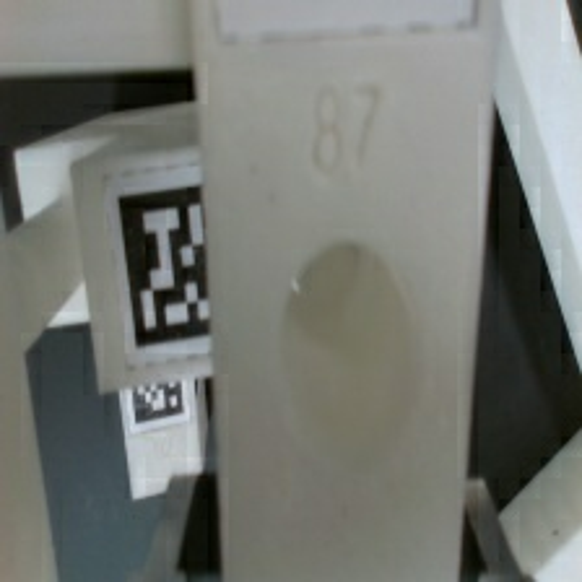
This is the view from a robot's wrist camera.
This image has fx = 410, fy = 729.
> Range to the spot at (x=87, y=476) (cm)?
That's 21.3cm.
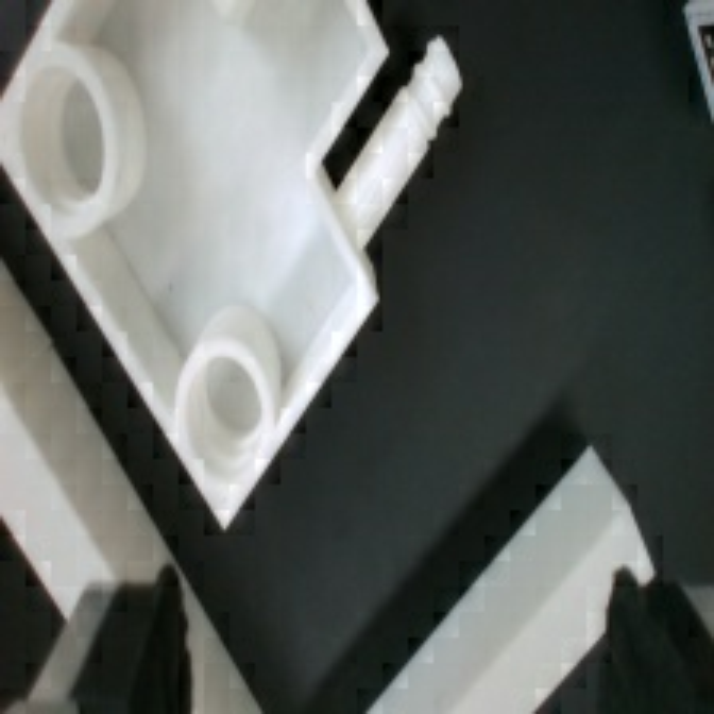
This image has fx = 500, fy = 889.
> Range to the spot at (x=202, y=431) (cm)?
That's 18.0cm.
